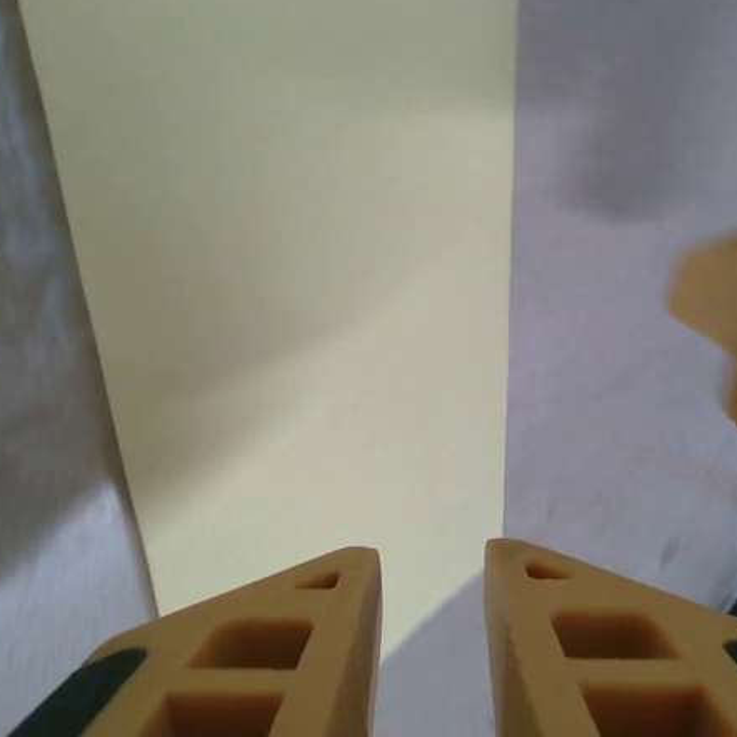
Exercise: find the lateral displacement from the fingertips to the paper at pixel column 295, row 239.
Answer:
2.3 centimeters to the left, more or less.
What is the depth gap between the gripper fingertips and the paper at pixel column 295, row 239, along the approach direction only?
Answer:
3.8 centimeters forward.
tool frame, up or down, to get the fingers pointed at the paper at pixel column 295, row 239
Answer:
The gripper should go up.
